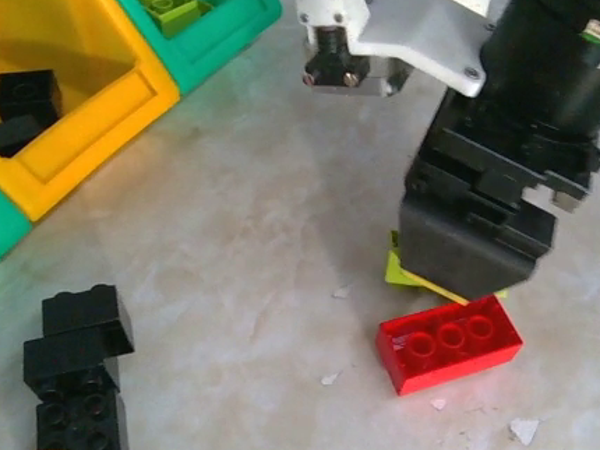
Question: Across, is the red brick bigger than 50 mm?
Options: No | Yes
Answer: No

Question: Guess how far the red brick is from the lens.
Options: 170 mm | 420 mm | 267 mm
Answer: 267 mm

Question: The red brick length?
Options: 68 mm | 38 mm
Answer: 68 mm

